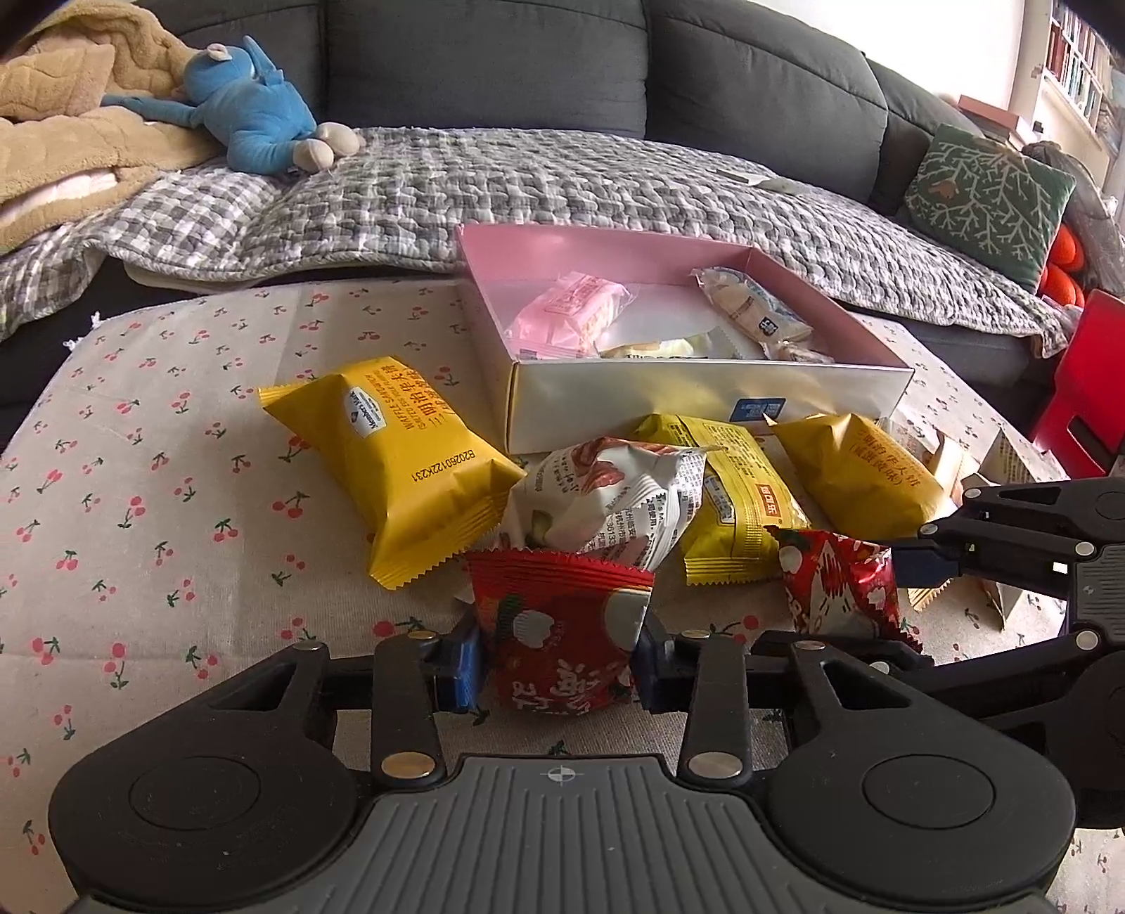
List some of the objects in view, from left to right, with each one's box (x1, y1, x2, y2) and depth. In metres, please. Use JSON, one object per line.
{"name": "gray checkered blanket", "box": [0, 129, 1067, 355], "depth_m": 0.366}
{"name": "blue plush toy", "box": [102, 37, 360, 175], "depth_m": 0.460}
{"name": "yellow snack packet", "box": [259, 357, 525, 589], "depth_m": 0.171}
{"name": "pink and white box", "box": [458, 224, 913, 453], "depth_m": 0.216}
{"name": "white printed snack packet", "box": [499, 437, 705, 570], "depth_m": 0.140}
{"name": "pink snack packet", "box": [508, 272, 634, 359], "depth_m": 0.271}
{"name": "clear plastic snack packet", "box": [600, 326, 744, 360], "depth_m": 0.296}
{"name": "yellow snack packet", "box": [635, 414, 809, 584], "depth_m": 0.182}
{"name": "clear plastic snack packet", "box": [693, 267, 813, 361], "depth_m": 0.344}
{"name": "yellow snack packet", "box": [772, 414, 952, 541], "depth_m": 0.197}
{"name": "clear plastic snack packet", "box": [774, 342, 835, 364], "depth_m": 0.299}

